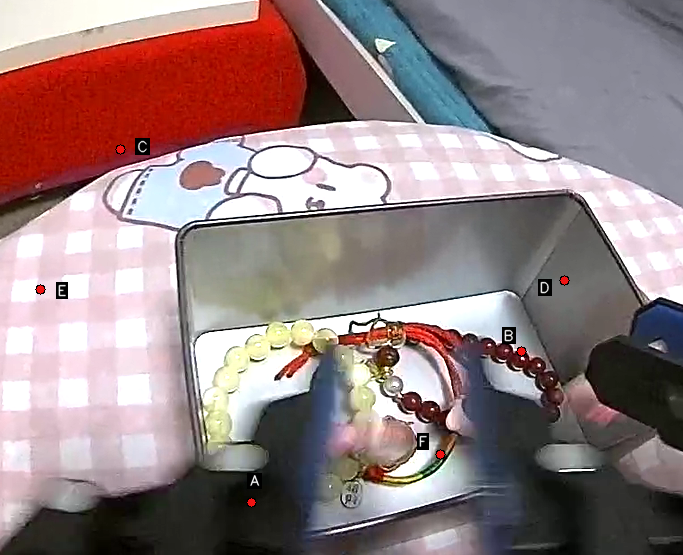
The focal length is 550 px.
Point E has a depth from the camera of 20.9 centimetres.
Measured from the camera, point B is 22.1 centimetres away.
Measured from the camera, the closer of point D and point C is point D.
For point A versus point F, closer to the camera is point A.
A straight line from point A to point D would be 16.6 centimetres long.
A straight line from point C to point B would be 101.0 centimetres long.
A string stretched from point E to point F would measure 17.2 centimetres.
